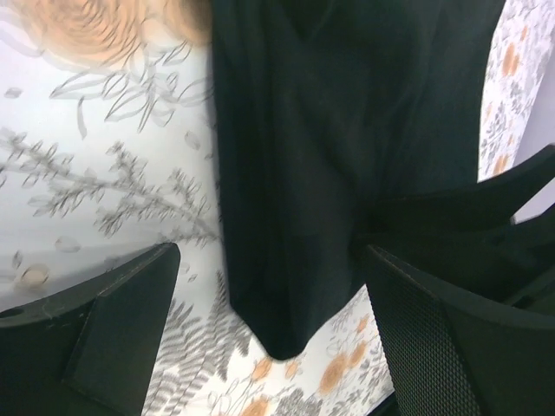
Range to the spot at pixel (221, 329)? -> The spot at pixel (221, 329) sits about 7.5 inches away.
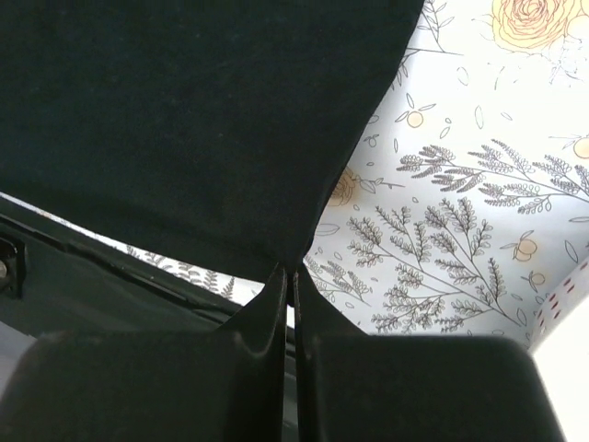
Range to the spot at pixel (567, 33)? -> The spot at pixel (567, 33) sits about 7.1 inches away.
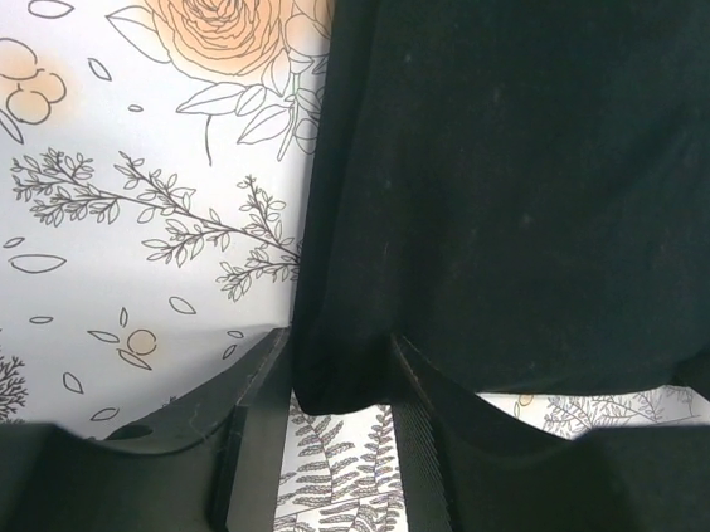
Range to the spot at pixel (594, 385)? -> The spot at pixel (594, 385) sits about 9.2 inches away.
